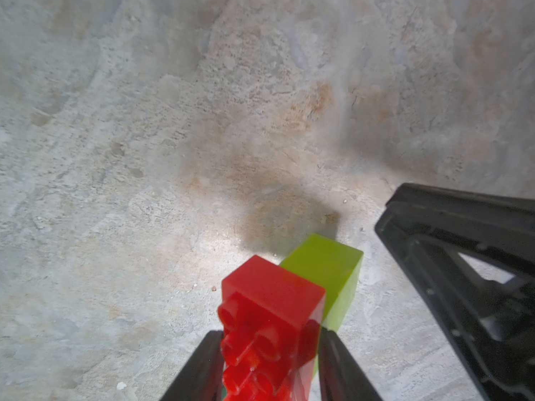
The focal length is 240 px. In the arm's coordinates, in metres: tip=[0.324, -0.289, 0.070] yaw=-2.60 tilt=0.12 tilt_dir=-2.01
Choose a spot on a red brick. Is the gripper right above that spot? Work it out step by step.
Red brick: at (274, 297)
Where the gripper would land: (273, 339)
Gap right in the image ~ -0.001 m
Gap up in the image ~ 0.025 m
Image right, in the arm's axes = (cos(yaw), sin(yaw)) = (cos(-2.60), sin(-2.60)) = (-0.857, -0.516)
Image up, in the arm's axes = (-sin(yaw), cos(yaw)) = (0.516, -0.857)
Move = gap right * image right + gap up * image up = -0.001 * (-0.857, -0.516) + 0.025 * (0.516, -0.857) = (0.014, -0.021) m
Target = tip + move = (0.324, -0.289) + (0.014, -0.021) = (0.338, -0.310) m
Length of the move = sqrt(0.014**2 + (-0.021)**2) = 0.025 m
Lined up (within 0.02 m)? 0.025 >= 0.02, so no
